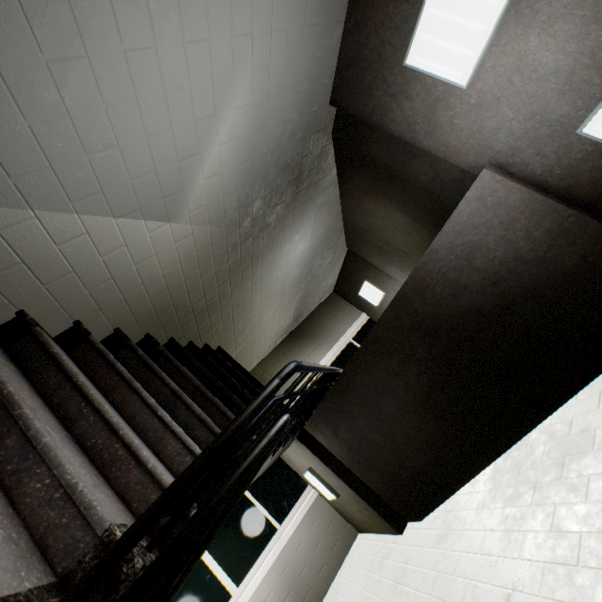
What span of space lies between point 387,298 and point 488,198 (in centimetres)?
405

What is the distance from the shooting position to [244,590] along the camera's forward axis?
4.05 m

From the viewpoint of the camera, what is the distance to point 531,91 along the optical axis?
6.34ft

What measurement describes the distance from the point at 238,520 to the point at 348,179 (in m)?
5.13

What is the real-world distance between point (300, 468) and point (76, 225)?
4.30 m

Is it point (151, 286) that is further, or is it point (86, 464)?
point (151, 286)

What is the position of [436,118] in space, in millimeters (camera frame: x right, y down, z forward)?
(1058, -1425, 2344)

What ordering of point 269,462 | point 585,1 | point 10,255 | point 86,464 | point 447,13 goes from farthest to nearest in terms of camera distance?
point 269,462 > point 447,13 > point 585,1 > point 10,255 > point 86,464

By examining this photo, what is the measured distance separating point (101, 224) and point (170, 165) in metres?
0.56

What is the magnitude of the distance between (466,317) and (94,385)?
2.74m

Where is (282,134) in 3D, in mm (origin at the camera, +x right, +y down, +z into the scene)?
(-156, -1419, 2559)

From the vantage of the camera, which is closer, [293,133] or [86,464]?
[86,464]

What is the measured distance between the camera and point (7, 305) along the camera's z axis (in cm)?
162

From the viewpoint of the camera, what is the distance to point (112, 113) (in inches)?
58.6

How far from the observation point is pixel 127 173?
172 cm

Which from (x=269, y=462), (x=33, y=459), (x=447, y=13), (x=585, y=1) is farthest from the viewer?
(x=269, y=462)

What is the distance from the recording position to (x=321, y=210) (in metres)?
4.05

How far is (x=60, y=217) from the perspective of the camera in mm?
1579

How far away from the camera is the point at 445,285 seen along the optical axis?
2.54 m

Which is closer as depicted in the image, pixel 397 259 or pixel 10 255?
pixel 10 255

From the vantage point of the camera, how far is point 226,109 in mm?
1984

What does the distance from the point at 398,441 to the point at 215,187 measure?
2899mm

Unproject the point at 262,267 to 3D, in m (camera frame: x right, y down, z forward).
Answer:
(-0.47, -0.41, 3.70)
